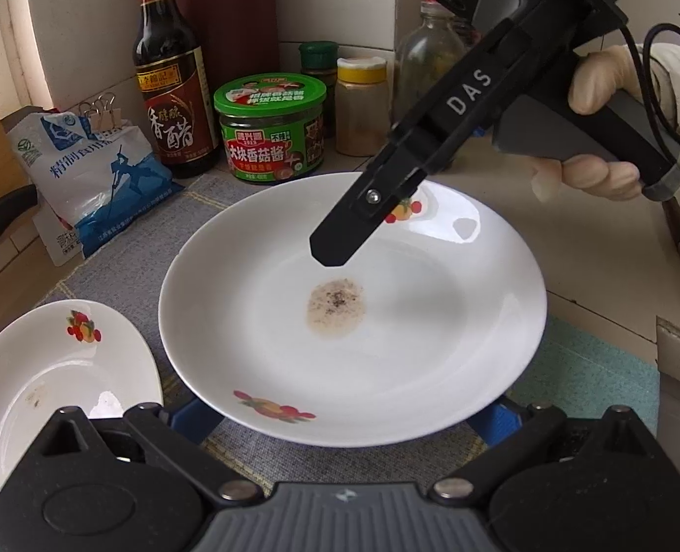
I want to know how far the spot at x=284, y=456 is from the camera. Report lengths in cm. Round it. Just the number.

16

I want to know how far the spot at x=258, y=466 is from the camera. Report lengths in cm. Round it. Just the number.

15

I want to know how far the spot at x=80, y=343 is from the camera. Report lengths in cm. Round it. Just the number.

19

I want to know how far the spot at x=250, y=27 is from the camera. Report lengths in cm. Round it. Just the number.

31

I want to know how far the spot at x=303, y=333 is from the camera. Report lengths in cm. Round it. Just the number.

17

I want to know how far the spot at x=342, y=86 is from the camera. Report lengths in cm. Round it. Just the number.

31

